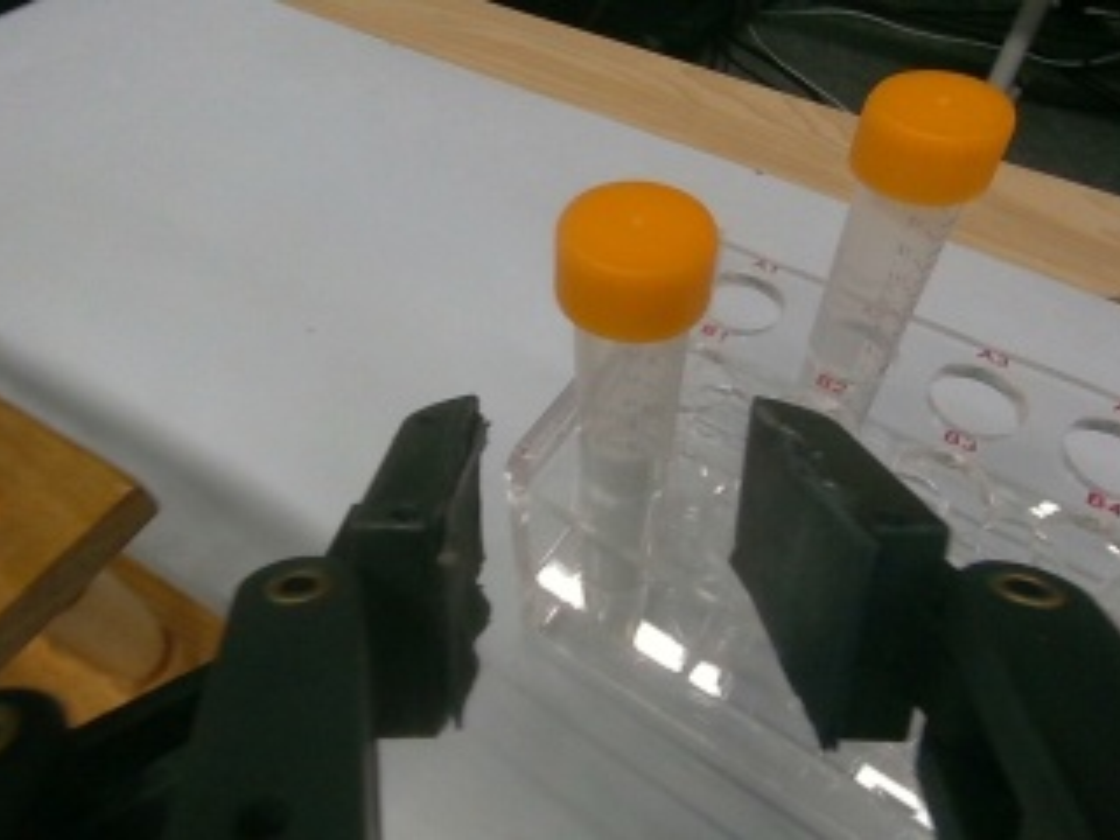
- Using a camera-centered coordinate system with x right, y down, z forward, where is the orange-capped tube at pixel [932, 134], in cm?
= (5.6, -4.1, 10.8)
